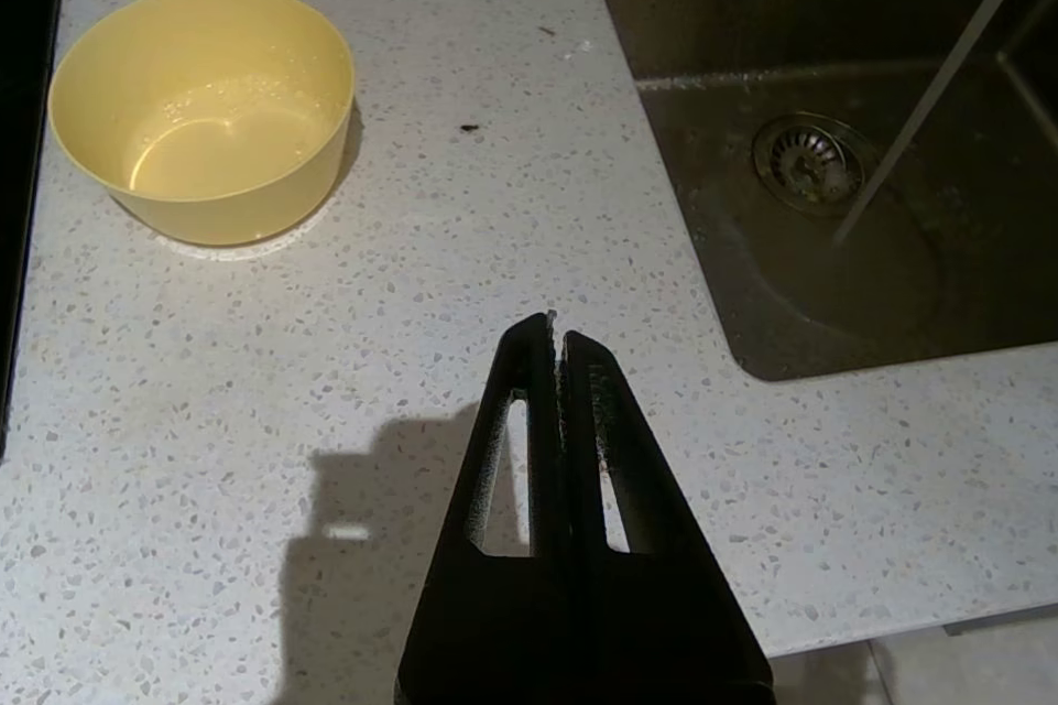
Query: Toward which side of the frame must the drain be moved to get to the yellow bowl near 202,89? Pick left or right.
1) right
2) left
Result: 2)
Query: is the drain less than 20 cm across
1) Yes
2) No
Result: 1)
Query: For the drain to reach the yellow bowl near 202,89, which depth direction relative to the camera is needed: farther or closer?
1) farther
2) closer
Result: 2)
